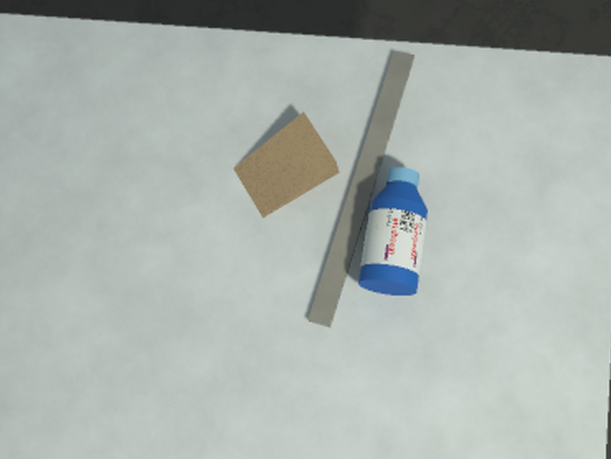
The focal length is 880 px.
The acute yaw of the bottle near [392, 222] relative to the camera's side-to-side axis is 80 deg.
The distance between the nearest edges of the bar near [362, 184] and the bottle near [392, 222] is 11 mm.
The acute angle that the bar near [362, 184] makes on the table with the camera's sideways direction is 72 deg.
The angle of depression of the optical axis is 71 deg.
